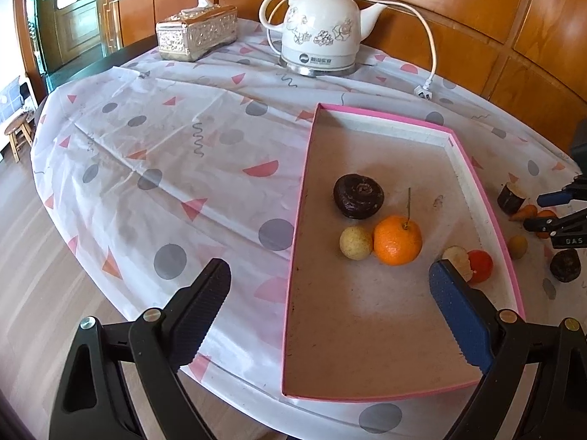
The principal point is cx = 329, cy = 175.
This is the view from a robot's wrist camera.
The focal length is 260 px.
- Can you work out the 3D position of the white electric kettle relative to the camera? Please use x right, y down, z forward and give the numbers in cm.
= -1.0, -26.5, 37.7
